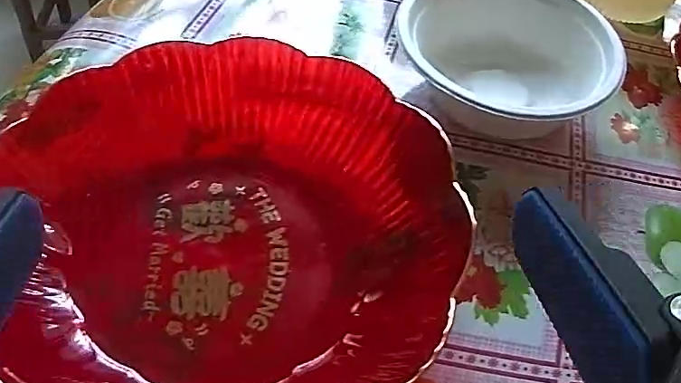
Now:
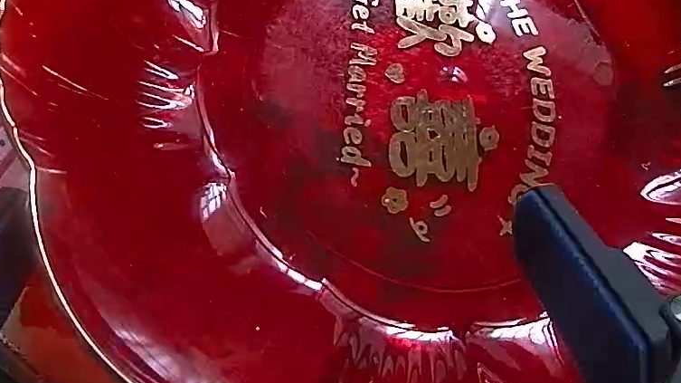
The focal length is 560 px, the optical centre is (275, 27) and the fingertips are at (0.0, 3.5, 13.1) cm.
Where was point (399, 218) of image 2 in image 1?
[175, 337]
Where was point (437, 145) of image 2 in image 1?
[201, 296]
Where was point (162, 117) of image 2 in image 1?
[42, 291]
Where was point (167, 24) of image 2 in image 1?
[45, 242]
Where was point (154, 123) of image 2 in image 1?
[37, 294]
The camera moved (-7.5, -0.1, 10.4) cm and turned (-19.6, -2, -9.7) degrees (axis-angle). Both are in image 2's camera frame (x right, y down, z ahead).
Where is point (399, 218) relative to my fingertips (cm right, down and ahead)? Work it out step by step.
In image 1: (175, 337)
Lens distortion: too large to triangulate
Estimated depth: about 12.1 cm
Right of the camera: about 2.8 cm
Down from the camera: about 4.4 cm
From the fingertips = (right, down, depth) - fingertips = (2.8, 4.4, 12.1) - (0.0, 3.5, 13.1) = (2.8, 0.9, -1.0) cm
Between the fingers? maybe
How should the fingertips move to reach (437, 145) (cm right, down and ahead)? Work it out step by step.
In image 1: (201, 296)
Lens distortion: too large to triangulate
Estimated depth: about 13.3 cm
Right of the camera: about 4.0 cm
Down from the camera: about 2.9 cm
From the fingertips = (right, down, depth) - fingertips = (4.0, 2.9, 13.3) - (0.0, 3.5, 13.1) = (4.0, -0.6, 0.2) cm
Between the fingers? maybe
